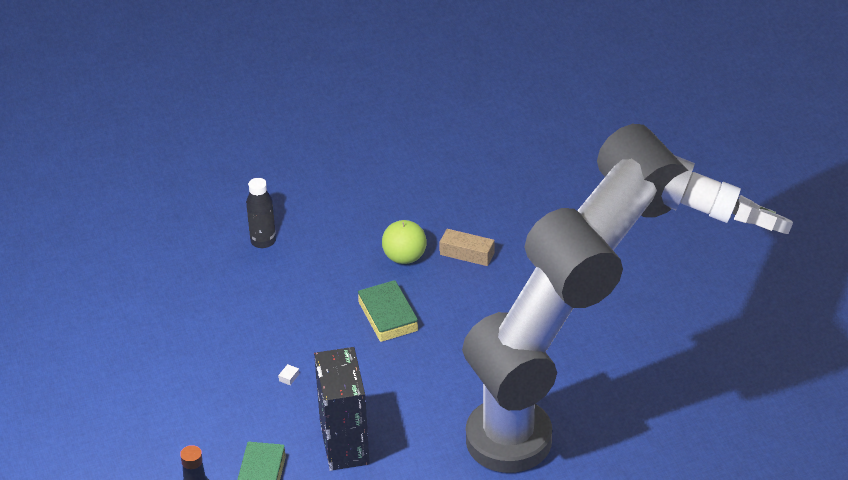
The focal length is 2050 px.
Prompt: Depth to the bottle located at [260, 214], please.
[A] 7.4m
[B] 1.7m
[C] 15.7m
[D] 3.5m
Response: D

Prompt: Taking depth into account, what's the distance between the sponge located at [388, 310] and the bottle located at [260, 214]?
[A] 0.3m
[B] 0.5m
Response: A

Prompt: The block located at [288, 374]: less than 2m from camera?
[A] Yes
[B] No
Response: B

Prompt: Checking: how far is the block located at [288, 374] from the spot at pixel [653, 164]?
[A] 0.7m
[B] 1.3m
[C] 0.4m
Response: A

